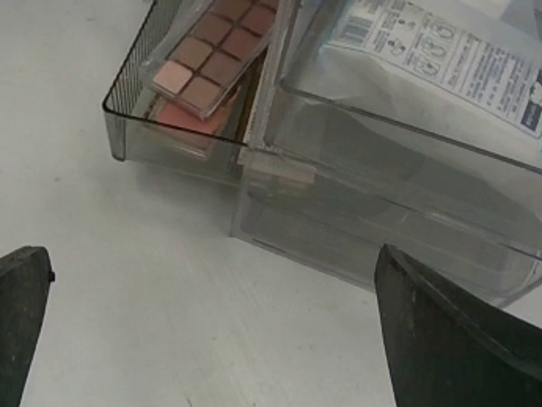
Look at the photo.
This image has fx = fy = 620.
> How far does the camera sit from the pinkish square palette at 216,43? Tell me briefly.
Roughly 14.8 inches.
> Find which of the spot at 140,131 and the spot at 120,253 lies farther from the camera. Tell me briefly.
My answer is the spot at 120,253.
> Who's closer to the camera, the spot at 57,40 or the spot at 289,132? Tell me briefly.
The spot at 289,132 is closer to the camera.
